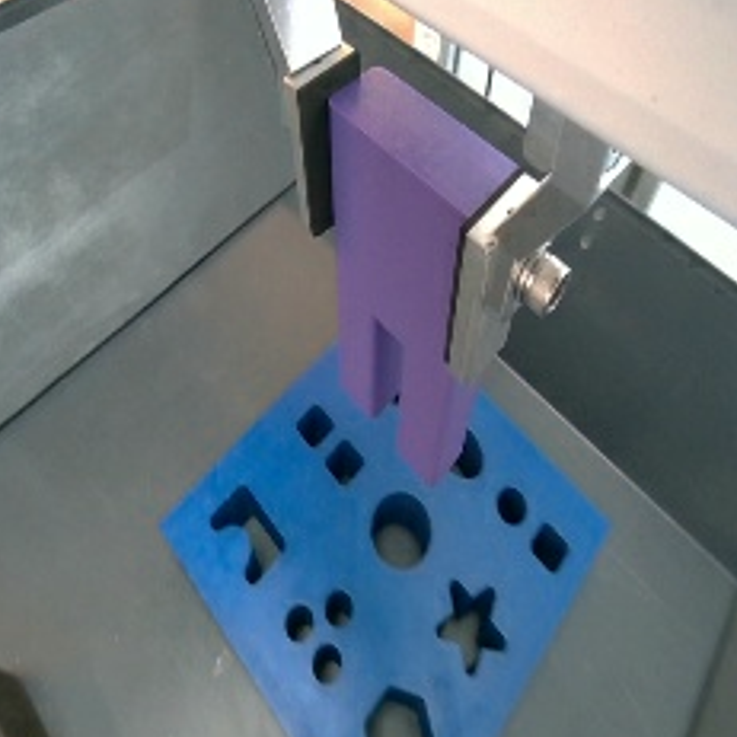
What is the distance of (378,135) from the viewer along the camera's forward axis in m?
0.129

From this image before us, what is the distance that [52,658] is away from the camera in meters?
0.354

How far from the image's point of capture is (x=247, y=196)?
1.749 feet

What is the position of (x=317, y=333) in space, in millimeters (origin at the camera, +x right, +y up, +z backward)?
(-49, 25, -479)

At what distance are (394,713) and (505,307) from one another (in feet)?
0.973

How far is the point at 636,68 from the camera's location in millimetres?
64

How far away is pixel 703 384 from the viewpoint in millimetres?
356

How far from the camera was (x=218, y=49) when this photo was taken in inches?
20.19

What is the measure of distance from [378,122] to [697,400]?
0.341 m

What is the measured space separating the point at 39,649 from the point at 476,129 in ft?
1.477

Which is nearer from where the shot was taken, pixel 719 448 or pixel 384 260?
pixel 384 260

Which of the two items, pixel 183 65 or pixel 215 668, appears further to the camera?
pixel 183 65

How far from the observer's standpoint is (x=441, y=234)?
0.400ft

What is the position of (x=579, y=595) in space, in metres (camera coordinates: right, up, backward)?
(0.164, -0.132, -0.383)

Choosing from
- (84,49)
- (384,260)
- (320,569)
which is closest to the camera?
(384,260)

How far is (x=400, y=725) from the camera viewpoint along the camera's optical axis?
0.340 meters

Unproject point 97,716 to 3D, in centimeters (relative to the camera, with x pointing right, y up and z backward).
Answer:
(-18.6, -17.9, -34.0)

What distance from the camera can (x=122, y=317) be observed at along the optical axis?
470mm

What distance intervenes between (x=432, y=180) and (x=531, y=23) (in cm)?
4.8

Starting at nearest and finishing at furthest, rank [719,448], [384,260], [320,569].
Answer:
[384,260]
[320,569]
[719,448]

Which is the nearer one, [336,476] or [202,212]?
[336,476]

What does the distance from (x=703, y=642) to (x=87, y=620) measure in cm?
46.1

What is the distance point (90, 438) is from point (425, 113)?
40.0cm
